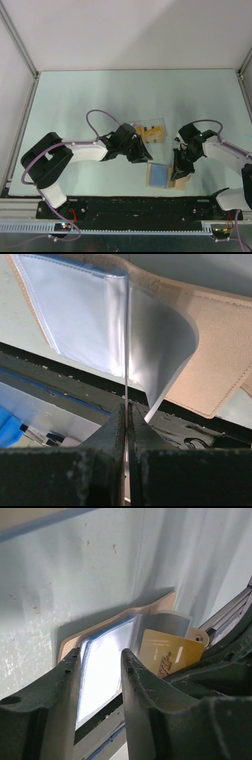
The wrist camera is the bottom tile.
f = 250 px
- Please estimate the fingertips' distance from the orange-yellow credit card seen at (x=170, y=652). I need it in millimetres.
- 102 millimetres.
